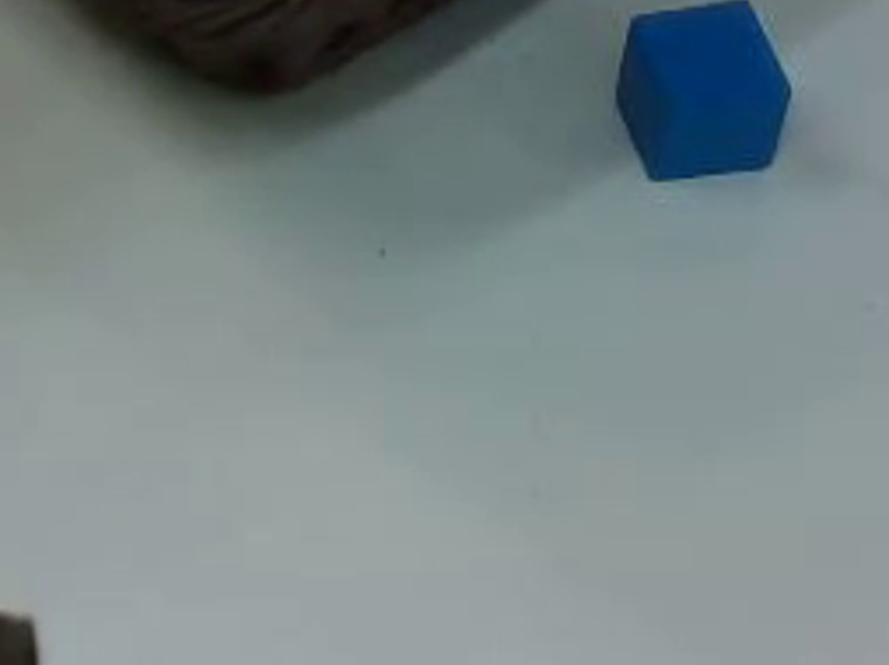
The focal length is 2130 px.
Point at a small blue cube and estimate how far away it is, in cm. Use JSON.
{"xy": [705, 89], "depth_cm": 49.5}
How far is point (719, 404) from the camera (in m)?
0.47
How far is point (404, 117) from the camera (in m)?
0.53
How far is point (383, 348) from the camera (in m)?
0.48
